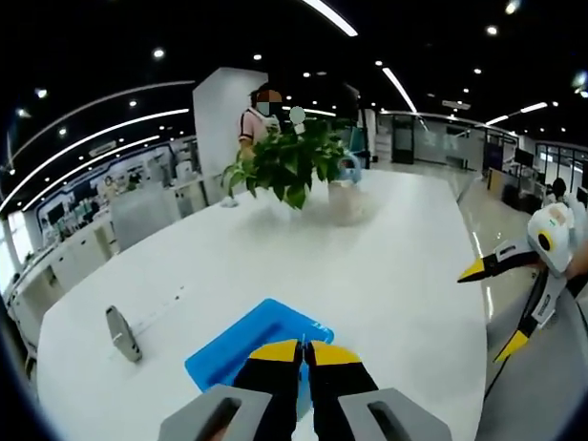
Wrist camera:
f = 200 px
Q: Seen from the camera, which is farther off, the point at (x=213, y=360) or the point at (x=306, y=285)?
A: the point at (x=306, y=285)
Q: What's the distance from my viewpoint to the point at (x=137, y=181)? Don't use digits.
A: three hundred sixty-six centimetres
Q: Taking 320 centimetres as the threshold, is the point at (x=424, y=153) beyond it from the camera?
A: yep
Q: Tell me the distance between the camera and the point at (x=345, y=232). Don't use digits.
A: fifty-seven centimetres
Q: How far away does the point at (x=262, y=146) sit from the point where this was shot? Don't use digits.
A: fifty-eight centimetres
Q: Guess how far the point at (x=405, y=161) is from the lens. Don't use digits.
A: five hundred nine centimetres
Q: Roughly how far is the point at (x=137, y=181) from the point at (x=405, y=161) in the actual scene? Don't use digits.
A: seven hundred ten centimetres
